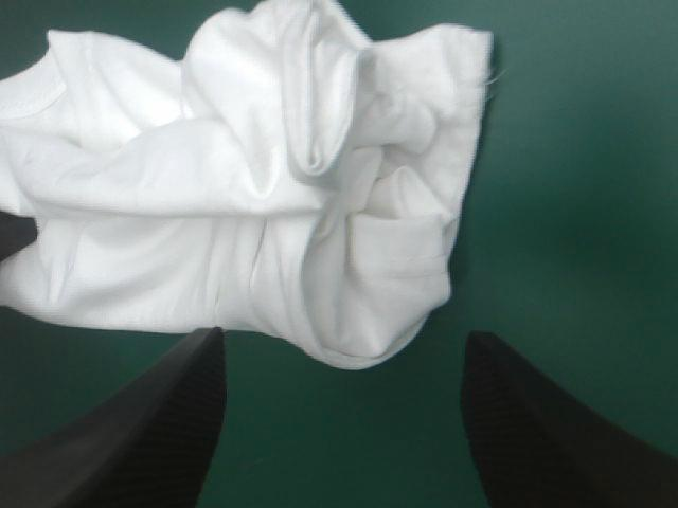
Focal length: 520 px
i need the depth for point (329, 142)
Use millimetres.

153 mm.

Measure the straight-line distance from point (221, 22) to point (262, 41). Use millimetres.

17 mm.

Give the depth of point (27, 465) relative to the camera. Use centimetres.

6.7 cm.

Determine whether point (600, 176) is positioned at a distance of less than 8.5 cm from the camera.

No.

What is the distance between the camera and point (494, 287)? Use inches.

7.7 in.

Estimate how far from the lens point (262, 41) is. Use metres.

0.172 m.

